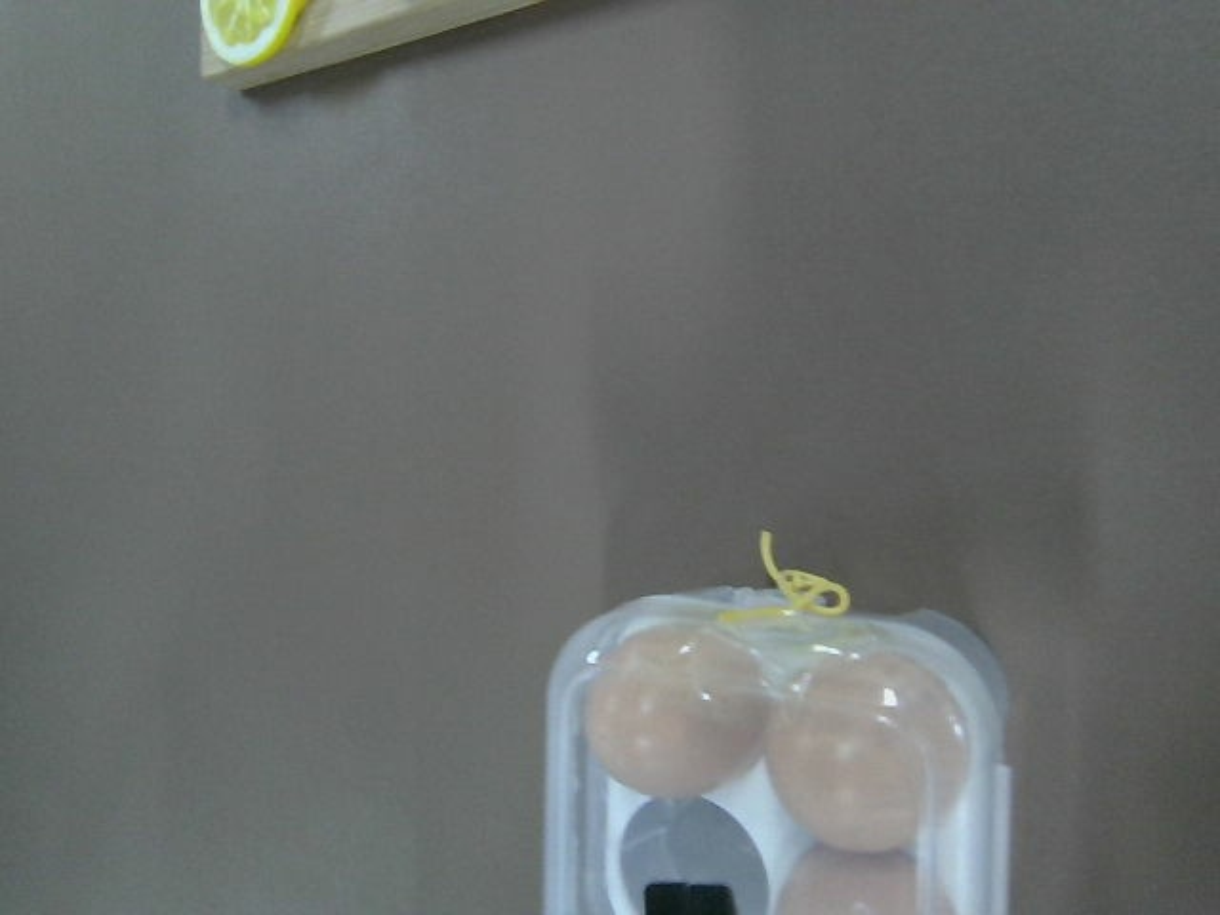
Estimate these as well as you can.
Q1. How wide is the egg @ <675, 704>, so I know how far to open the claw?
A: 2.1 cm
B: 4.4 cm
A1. B

